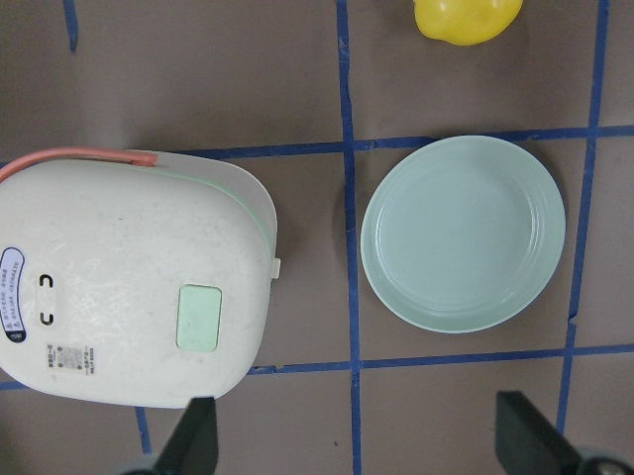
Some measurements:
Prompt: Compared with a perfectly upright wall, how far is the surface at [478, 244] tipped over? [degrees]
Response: 88°.

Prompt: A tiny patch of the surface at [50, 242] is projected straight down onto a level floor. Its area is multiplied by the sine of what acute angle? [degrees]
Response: 84°.

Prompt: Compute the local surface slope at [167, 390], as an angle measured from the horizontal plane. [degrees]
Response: 15°.

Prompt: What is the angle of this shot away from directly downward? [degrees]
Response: 16°.

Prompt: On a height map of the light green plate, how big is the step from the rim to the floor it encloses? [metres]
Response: 0.013 m.

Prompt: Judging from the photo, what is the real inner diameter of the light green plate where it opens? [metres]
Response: 0.186 m.

